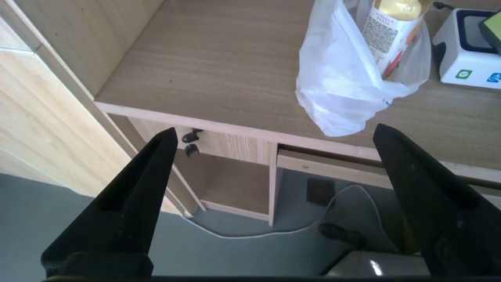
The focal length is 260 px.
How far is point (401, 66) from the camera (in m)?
0.380
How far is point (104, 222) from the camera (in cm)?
7.6
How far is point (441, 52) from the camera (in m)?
0.423
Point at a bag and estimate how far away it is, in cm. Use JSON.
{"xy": [343, 91], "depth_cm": 30.9}
